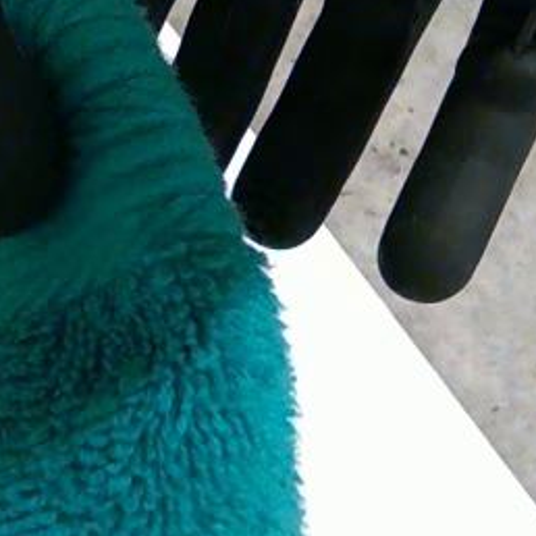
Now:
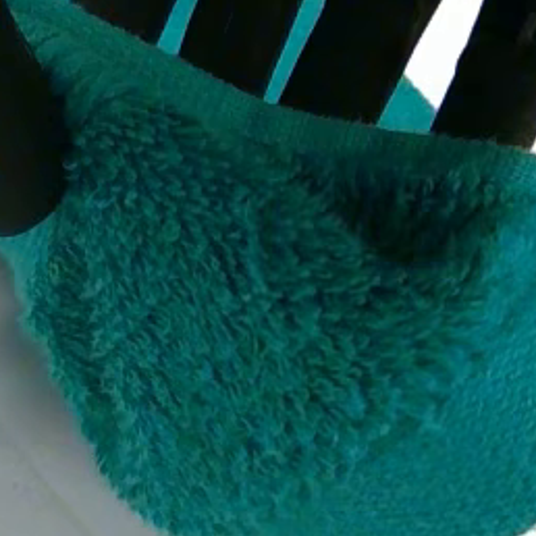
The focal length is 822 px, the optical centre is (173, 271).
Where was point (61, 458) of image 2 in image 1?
out of view
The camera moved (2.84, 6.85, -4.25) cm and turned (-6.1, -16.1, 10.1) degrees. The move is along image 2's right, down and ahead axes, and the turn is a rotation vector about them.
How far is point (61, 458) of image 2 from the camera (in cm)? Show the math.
Same point in image 1: out of view, so can't triangulate
Depth ~ 17.6 cm
